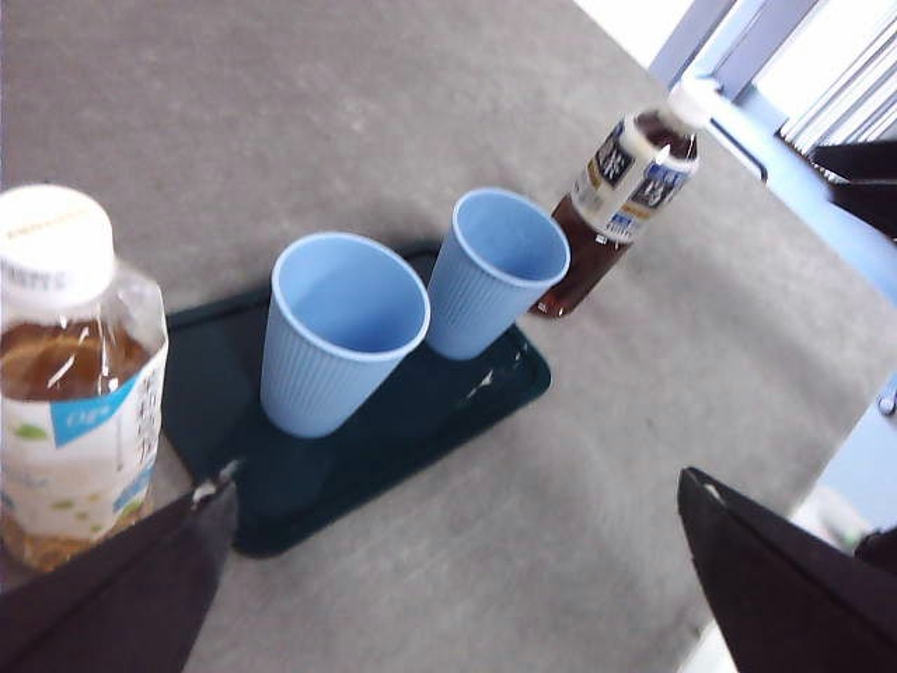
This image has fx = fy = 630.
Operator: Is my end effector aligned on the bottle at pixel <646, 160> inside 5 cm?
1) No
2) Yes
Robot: 1) No
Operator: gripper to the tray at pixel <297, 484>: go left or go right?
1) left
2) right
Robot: 1) left
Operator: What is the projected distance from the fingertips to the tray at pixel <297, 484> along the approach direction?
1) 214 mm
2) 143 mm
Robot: 1) 214 mm
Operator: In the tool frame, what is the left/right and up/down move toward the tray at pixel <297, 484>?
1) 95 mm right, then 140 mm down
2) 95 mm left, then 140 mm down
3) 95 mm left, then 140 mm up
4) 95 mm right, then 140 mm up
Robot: 2) 95 mm left, then 140 mm down
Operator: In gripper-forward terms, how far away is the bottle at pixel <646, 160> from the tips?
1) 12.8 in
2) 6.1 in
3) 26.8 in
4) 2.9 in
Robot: 1) 12.8 in
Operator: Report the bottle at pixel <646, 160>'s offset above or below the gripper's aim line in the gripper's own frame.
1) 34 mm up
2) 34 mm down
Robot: 1) 34 mm up
